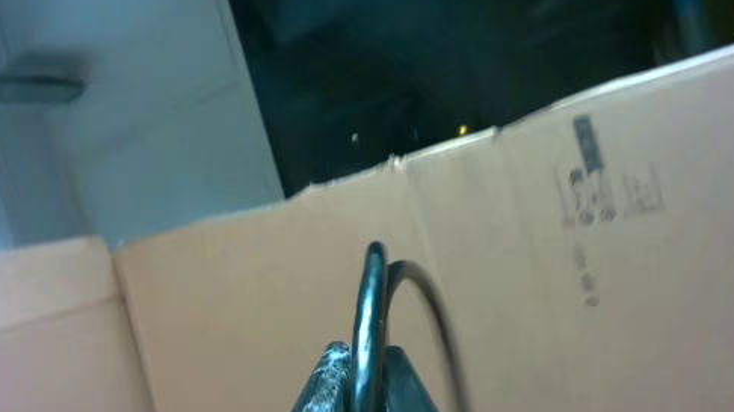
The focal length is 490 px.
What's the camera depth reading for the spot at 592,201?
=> About 56 cm from the camera.
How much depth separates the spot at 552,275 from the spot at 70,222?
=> The spot at 70,222 is 266 cm farther back.
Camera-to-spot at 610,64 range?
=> Depth: 177 cm.
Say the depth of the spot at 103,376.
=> Somewhere near 102 cm.
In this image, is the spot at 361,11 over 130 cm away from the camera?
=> Yes.
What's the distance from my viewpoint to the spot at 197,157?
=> That's 269 cm.
